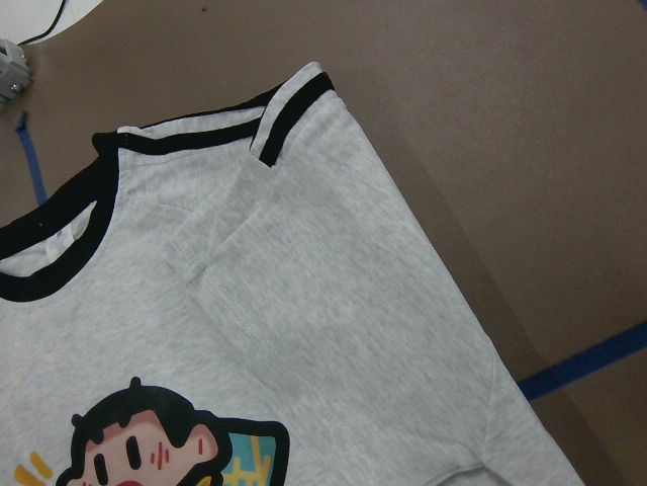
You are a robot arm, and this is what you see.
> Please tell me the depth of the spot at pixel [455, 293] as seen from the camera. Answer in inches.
9.1
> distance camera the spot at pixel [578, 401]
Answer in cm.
21.6
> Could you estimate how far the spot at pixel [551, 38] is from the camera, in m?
0.253
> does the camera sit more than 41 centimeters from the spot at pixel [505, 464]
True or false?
false
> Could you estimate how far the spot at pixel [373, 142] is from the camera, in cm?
27.8
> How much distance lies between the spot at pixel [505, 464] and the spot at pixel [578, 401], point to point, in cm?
4.5
